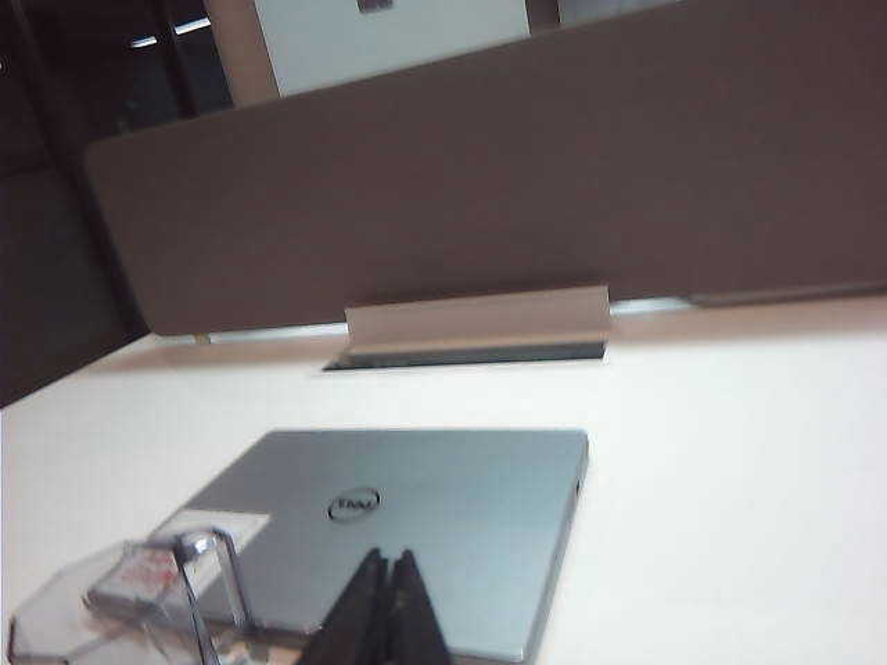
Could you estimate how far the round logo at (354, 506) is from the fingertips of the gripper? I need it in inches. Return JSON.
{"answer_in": 15.8}

